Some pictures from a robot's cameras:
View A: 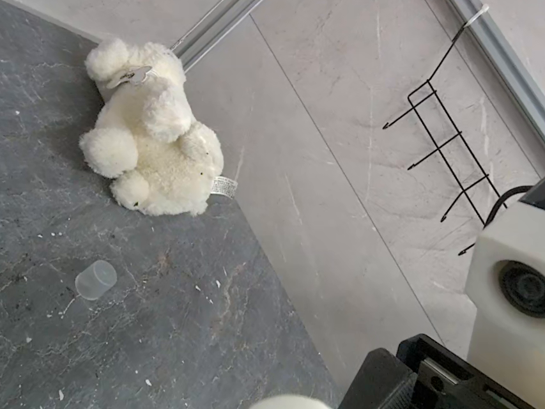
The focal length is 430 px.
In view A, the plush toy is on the left.
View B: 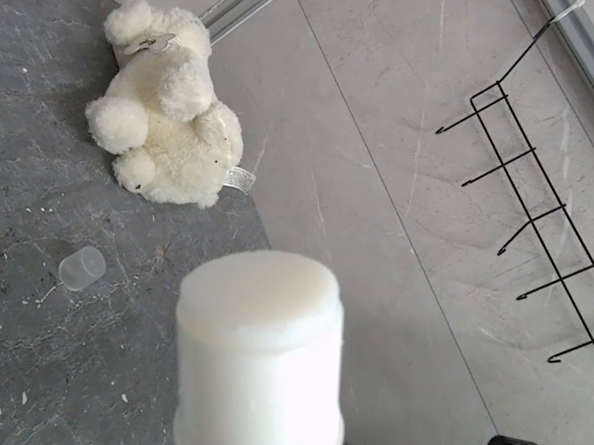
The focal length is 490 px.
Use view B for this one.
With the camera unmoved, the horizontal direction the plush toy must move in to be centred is right.
